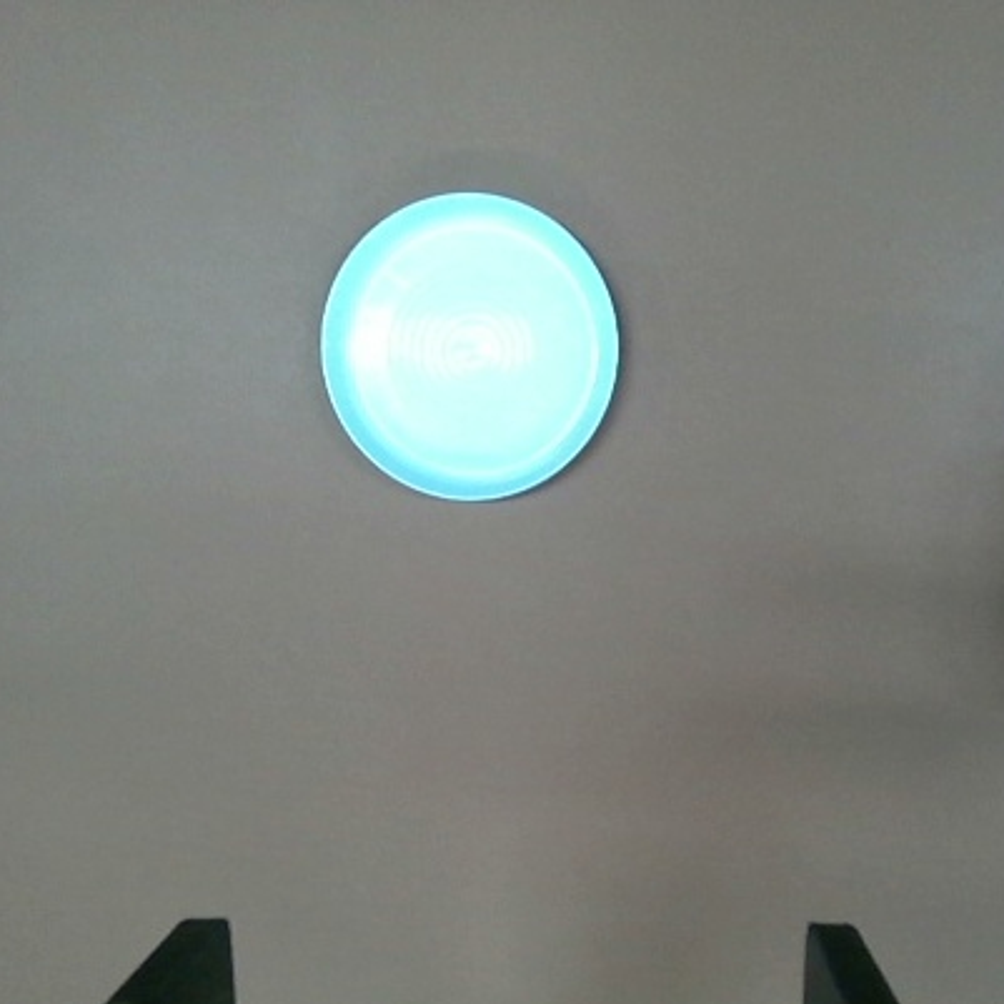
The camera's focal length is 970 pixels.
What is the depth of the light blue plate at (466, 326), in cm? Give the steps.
Real span ~ 18.5 cm
Edge pixels: (469, 194), (469, 499)
Apparent span = 499 - 194 = 305 px
Depth = focal length * real span / apparent span = 970 * 18.5 / 305 = 58.8 cm
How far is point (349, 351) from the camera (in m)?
0.608
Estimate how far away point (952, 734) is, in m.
0.649
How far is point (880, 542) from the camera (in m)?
0.627
